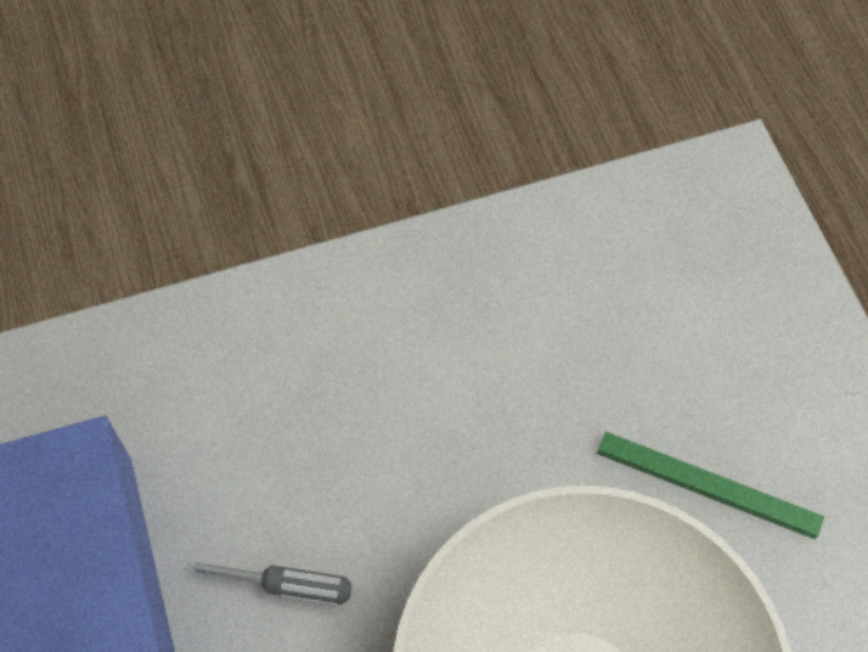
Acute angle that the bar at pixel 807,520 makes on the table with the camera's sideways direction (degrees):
23
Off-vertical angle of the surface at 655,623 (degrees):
49
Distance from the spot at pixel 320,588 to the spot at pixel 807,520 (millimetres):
230
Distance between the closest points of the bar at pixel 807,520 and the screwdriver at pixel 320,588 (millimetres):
135
